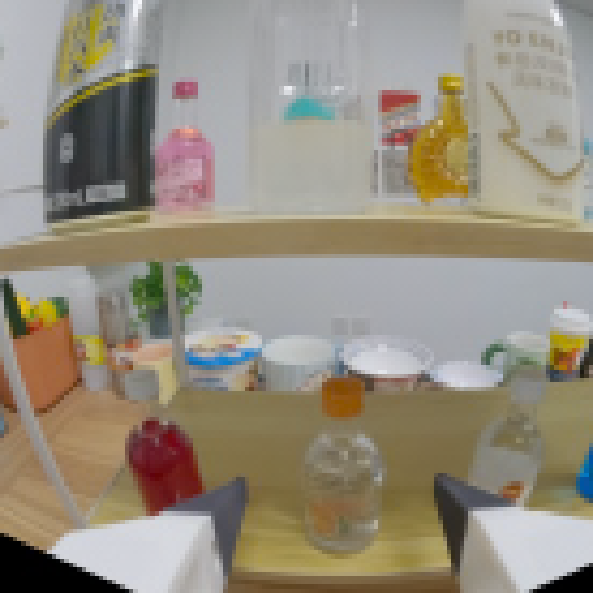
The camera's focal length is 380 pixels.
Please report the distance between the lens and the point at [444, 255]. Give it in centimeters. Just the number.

10.6

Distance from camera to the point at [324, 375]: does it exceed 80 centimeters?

Nope.

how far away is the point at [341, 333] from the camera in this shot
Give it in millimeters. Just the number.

2082

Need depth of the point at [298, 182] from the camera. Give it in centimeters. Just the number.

12.0

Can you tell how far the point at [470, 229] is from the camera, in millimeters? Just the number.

102

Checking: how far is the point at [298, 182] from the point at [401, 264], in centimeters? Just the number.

191.6

